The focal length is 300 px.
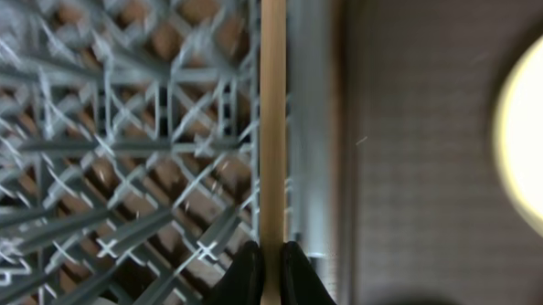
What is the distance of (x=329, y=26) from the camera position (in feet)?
0.75

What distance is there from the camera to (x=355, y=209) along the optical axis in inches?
9.16

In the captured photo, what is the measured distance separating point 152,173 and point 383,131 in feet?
0.60

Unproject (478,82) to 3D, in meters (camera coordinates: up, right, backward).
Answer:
(0.053, 0.157, -0.226)

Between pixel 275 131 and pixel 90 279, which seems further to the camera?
pixel 90 279

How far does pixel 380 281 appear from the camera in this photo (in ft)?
0.77

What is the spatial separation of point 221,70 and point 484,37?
7.86 inches

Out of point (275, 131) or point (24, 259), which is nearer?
point (275, 131)

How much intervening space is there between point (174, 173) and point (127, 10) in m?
0.13

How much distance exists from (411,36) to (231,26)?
0.451 ft

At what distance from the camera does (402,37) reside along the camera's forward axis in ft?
0.75

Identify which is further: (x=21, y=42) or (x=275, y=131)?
(x=21, y=42)

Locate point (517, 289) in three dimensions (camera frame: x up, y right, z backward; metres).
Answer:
(-0.106, 0.190, -0.229)

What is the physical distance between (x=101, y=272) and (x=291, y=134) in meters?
0.18

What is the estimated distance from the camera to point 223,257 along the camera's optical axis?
0.23 metres

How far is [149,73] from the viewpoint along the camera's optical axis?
223mm

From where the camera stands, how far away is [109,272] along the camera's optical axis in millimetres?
230

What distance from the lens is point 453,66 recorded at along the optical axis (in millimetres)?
227

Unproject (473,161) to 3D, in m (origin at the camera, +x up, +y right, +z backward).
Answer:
(-0.007, 0.155, -0.228)

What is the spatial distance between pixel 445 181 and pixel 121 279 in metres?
0.27

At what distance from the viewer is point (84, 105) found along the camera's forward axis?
230 millimetres
